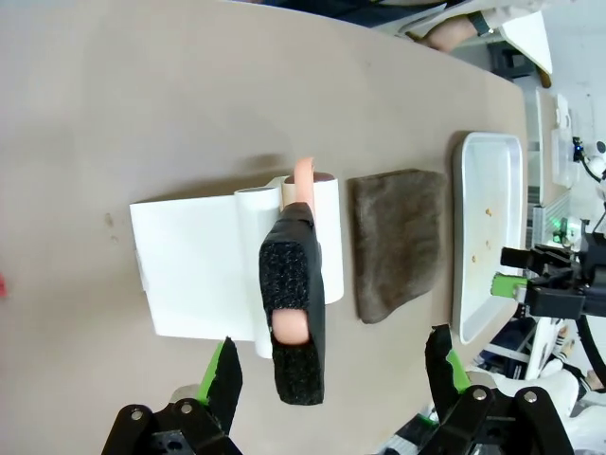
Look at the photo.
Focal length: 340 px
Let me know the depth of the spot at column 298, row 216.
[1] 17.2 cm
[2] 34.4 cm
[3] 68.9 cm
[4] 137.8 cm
[1]
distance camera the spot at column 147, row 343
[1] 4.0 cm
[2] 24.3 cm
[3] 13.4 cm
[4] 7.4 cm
[2]
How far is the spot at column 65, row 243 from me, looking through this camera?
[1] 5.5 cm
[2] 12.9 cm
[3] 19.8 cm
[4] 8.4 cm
[3]
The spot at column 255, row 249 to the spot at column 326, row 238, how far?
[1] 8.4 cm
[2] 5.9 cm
[1]
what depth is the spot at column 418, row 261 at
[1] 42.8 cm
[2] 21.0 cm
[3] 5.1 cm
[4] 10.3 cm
[1]
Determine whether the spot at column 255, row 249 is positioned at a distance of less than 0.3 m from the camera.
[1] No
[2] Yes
[2]
